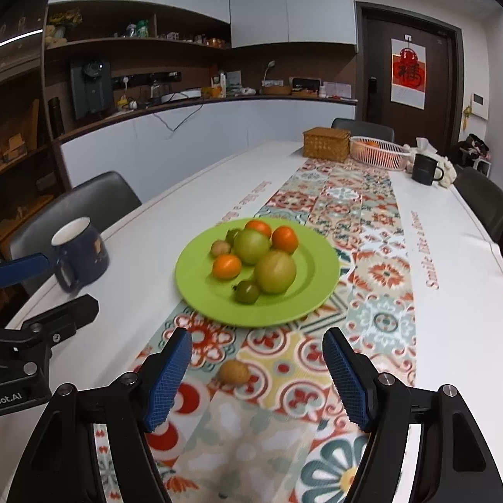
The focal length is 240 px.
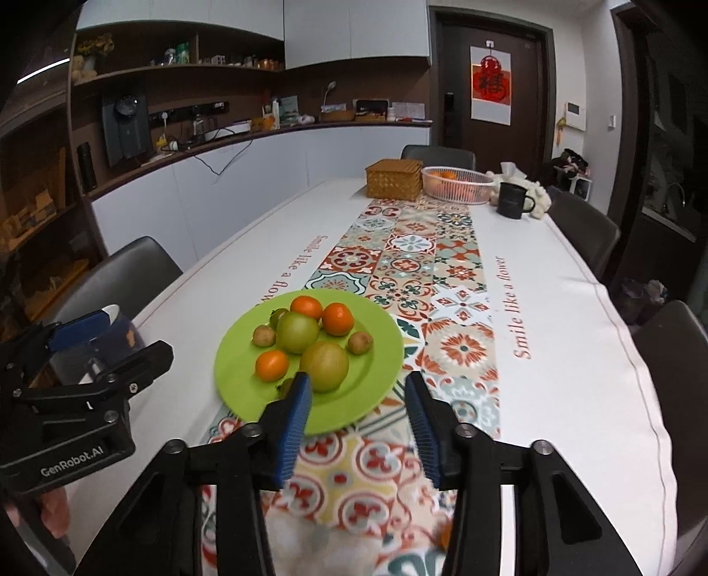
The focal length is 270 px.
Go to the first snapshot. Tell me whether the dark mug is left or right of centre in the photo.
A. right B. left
B
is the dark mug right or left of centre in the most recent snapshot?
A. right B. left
A
